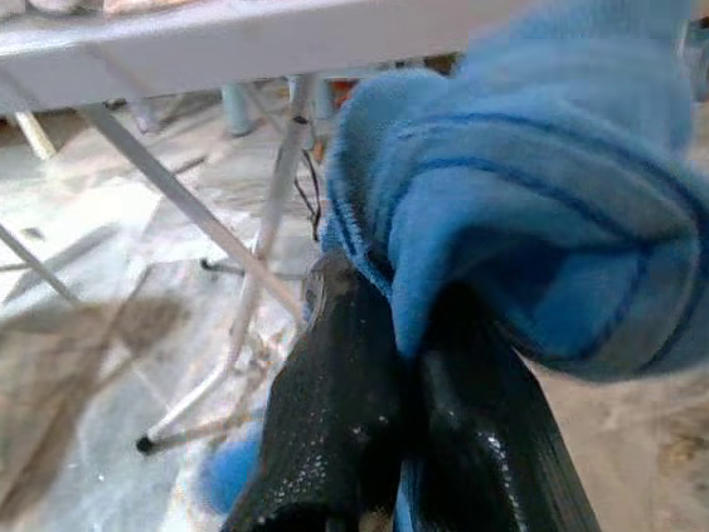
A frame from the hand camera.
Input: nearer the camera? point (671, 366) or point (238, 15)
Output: point (671, 366)
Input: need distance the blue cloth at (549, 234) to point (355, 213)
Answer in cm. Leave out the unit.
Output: 2.5
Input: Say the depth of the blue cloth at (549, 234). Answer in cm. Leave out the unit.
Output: 6.4
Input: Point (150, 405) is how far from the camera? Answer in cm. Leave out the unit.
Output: 101.8
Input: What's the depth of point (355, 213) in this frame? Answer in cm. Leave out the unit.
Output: 7.1
